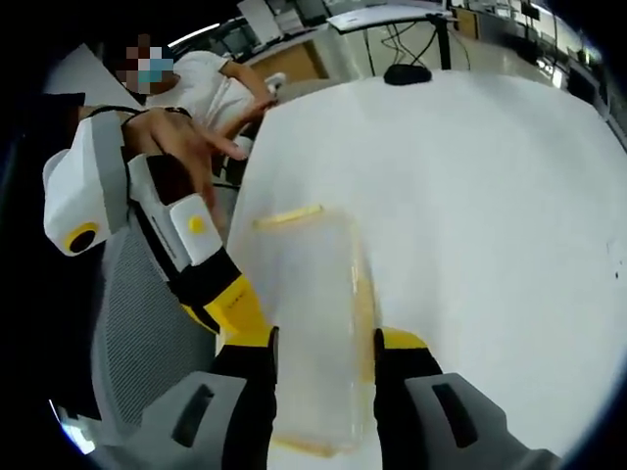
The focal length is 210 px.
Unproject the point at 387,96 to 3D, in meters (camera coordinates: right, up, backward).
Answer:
(0.117, 0.252, -0.294)

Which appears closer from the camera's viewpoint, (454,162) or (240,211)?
(454,162)

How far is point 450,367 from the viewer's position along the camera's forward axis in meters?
0.127

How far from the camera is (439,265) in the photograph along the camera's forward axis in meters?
0.167

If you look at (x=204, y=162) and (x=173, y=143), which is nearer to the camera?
(x=173, y=143)

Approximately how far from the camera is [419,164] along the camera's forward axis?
216mm

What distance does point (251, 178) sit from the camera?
321 mm

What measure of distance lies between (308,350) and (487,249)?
0.200 metres

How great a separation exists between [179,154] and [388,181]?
0.205 metres

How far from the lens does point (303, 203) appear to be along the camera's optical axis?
0.255m

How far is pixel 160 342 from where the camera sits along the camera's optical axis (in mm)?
183

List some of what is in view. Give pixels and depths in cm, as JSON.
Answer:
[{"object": "container", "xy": [305, 323], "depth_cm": 19.2}]

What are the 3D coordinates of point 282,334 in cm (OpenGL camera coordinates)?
(-4.1, -10.0, -19.5)

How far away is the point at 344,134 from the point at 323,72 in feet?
5.939

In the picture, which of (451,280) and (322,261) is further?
(322,261)

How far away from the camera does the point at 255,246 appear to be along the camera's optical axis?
257 millimetres

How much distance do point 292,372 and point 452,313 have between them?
0.527ft

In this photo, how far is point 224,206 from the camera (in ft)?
1.014
